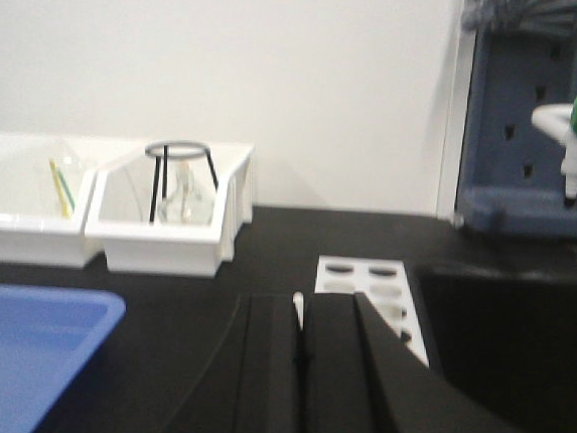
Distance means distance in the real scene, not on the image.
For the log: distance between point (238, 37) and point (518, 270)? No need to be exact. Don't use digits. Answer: Fifty-one centimetres.
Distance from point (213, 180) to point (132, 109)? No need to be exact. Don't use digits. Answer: Twenty-five centimetres.
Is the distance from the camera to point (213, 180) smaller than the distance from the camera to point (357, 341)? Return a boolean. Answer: False
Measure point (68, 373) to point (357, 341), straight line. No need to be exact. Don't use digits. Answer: Thirty-four centimetres.
